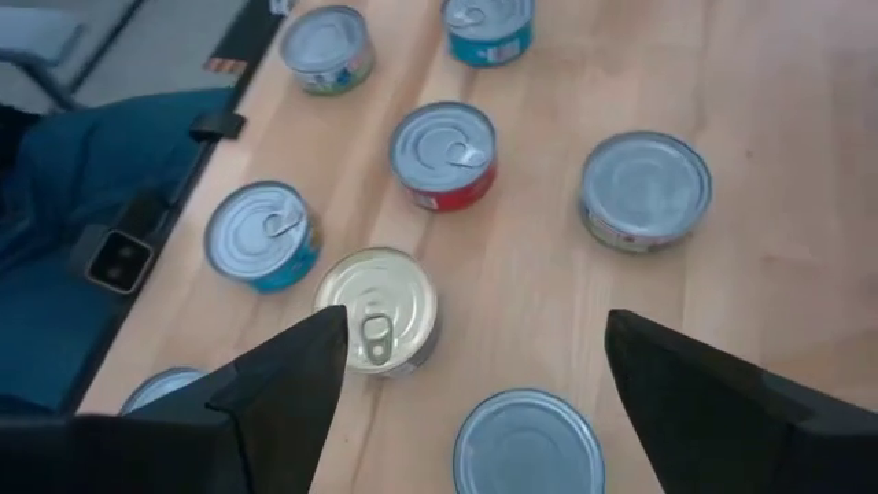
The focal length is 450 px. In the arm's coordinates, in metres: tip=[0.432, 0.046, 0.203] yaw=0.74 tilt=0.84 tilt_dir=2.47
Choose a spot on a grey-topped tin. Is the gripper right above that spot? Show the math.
Grey-topped tin: pixel (528, 442)
Spot straight below the gripper: (513, 411)
Offset right in the picture ≈ 0.008 m
Offset up in the picture ≈ -0.017 m
Picture right, in the arm's axes = (cos(yaw), sin(yaw)) = (cos(0.74), sin(0.74)) = (0.738, 0.674)
Picture up, in the arm's axes = (-sin(yaw), cos(yaw)) = (-0.674, 0.738)
Move = offset right × picture right + offset up × picture up = 0.008 × (0.738, 0.674) + (-0.017) × (-0.674, 0.738) = (0.017, -0.007) m
New position = tip + move = (0.432, 0.046) + (0.017, -0.007) = (0.449, 0.039) m
Distance to move = √(0.017² + (-0.007)²) = 0.018 m
Lined up (within 0.02 m)? 0.018 < 0.02, so yes
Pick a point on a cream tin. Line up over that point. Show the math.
Cream tin: pixel (373, 309)
Spot straight below the gripper: (513, 411)
Offset right in the picture ≈ -0.086 m
Offset up in the picture ≈ 0.063 m
Picture right, in the arm's axes = (cos(yaw), sin(yaw)) = (cos(0.74), sin(0.74)) = (0.738, 0.674)
Picture up, in the arm's axes = (-sin(yaw), cos(yaw)) = (-0.674, 0.738)
Move = offset right × picture right + offset up × picture up = -0.086 × (0.738, 0.674) + 0.063 × (-0.674, 0.738) = (-0.106, -0.011) m
New position = tip + move = (0.432, 0.046) + (-0.106, -0.011) = (0.326, 0.035) m
Distance to move = √((-0.106)² + (-0.011)²) = 0.107 m
Lined up before moving (within 0.02 m)? 0.107 ≥ 0.02, so no
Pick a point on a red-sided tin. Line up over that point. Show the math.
Red-sided tin: pixel (442, 153)
Spot straight below the gripper: (513, 411)
Offset right in the picture ≈ -0.041 m
Offset up in the picture ≈ 0.188 m
Picture right, in the arm's axes = (cos(yaw), sin(yaw)) = (cos(0.74), sin(0.74)) = (0.738, 0.674)
Picture up, in the arm's axes = (-sin(yaw), cos(yaw)) = (-0.674, 0.738)
Move = offset right × picture right + offset up × picture up = -0.041 × (0.738, 0.674) + 0.188 × (-0.674, 0.738) = (-0.157, 0.111) m
New position = tip + move = (0.432, 0.046) + (-0.157, 0.111) = (0.275, 0.157) m
Distance to move = √((-0.157)² + 0.111²) = 0.192 m
Lined up before moving (within 0.02 m)? 0.192 ≥ 0.02, so no
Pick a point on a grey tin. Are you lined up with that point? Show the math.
Grey tin: pixel (645, 185)
Spot straight below the gripper: (513, 411)
Offset right in the picture ≈ 0.101 m
Offset up in the picture ≈ 0.145 m
Picture right, in the arm's axes = (cos(yaw), sin(yaw)) = (cos(0.74), sin(0.74)) = (0.738, 0.674)
Picture up, in the arm's axes = (-sin(yaw), cos(yaw)) = (-0.674, 0.738)
Move = offset right × picture right + offset up × picture up = 0.101 × (0.738, 0.674) + 0.145 × (-0.674, 0.738) = (-0.023, 0.175) m
New position = tip + move = (0.432, 0.046) + (-0.023, 0.175) = (0.409, 0.221) m
Distance to move = √((-0.023)² + 0.175²) = 0.177 m
Lined up (within 0.02 m)? 0.177 ≥ 0.02, so no
